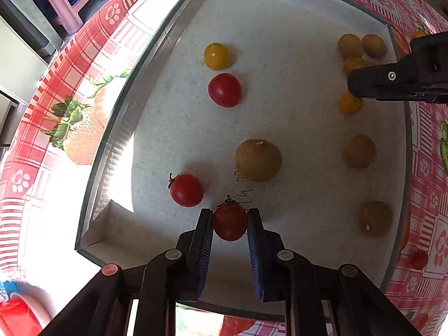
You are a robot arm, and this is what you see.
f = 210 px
Rejecting the object shown lower in the frame, which of the small red tomato at (223, 89) or the red cherry tomato at (185, 187) would be chosen?

The small red tomato.

In top-left-origin pixel coordinates, would checking whether the y of the small red tomato at (223, 89) exceeds the y of the red cherry tomato at (185, 187) return true?

No.

